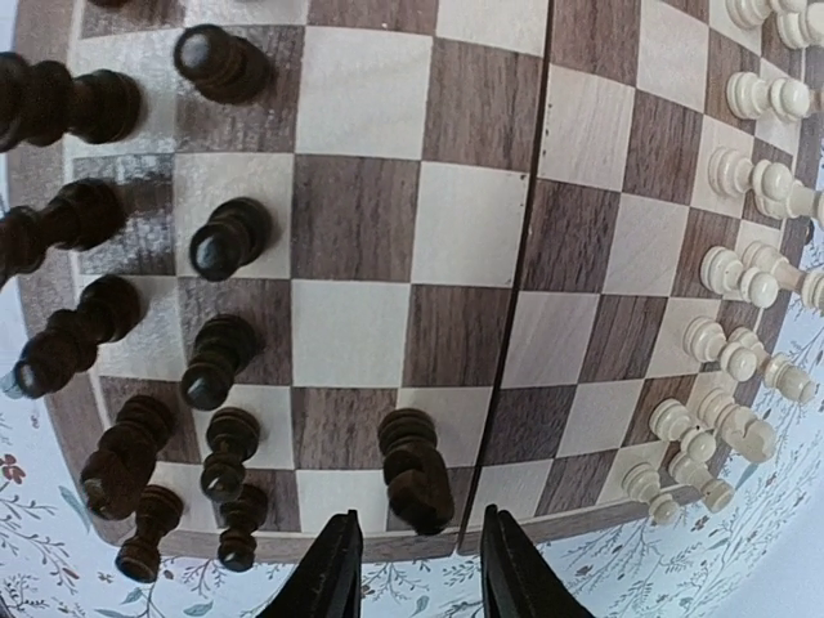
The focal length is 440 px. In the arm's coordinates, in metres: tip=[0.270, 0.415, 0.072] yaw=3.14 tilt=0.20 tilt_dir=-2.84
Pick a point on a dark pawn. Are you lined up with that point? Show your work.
Dark pawn: pixel (416, 479)
Going straight down, the gripper lands at: (419, 530)
Error right in the image ~ 0.001 m
Error up in the image ~ 0.009 m
Image right, in the arm's axes = (cos(yaw), sin(yaw)) = (cos(3.14), sin(3.14)) = (-1.000, 0.002)
Image up, in the arm's axes = (-sin(yaw), cos(yaw)) = (-0.002, -1.000)
Move = error right * image right + error up * image up = 0.001 * (-1.000, 0.002) + 0.009 * (-0.002, -1.000) = (-0.001, -0.009) m
Target = tip + move = (0.270, 0.415) + (-0.001, -0.009) = (0.269, 0.406) m
Distance to move = sqrt((-0.001)**2 + (-0.009)**2) = 0.009 m
Lined up (within 0.02 m)? 0.009 < 0.02, so yes
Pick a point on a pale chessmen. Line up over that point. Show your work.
Pale chessmen: pixel (674, 424)
Going straight down, the gripper lands at: (419, 530)
Error right in the image ~ 0.100 m
Error up in the image ~ -0.011 m (as if seen from straight overhead; perspective puts the point's pixel above the landing spot)
Image right, in the arm's axes = (cos(yaw), sin(yaw)) = (cos(3.14), sin(3.14)) = (-1.000, 0.002)
Image up, in the arm's axes = (-sin(yaw), cos(yaw)) = (-0.002, -1.000)
Move = error right * image right + error up * image up = 0.100 * (-1.000, 0.002) + (-0.011) * (-0.002, -1.000) = (-0.100, 0.011) m
Target = tip + move = (0.270, 0.415) + (-0.100, 0.011) = (0.170, 0.426) m
Distance to move = sqrt((-0.100)**2 + 0.011**2) = 0.101 m
Lined up before moving (within 0.02 m)? 0.101 >= 0.02, so no
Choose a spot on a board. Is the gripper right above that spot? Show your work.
Board: pixel (458, 247)
Going straight down, the gripper lands at: (419, 530)
Error right in the image ~ 0.019 m
Error up in the image ~ 0.055 m
Image right, in the arm's axes = (cos(yaw), sin(yaw)) = (cos(3.14), sin(3.14)) = (-1.000, 0.002)
Image up, in the arm's axes = (-sin(yaw), cos(yaw)) = (-0.002, -1.000)
Move = error right * image right + error up * image up = 0.019 * (-1.000, 0.002) + 0.055 * (-0.002, -1.000) = (-0.019, -0.055) m
Target = tip + move = (0.270, 0.415) + (-0.019, -0.055) = (0.251, 0.360) m
Distance to move = sqrt((-0.019)**2 + (-0.055)**2) = 0.058 m
Lined up (within 0.02 m)? 0.058 >= 0.02, so no
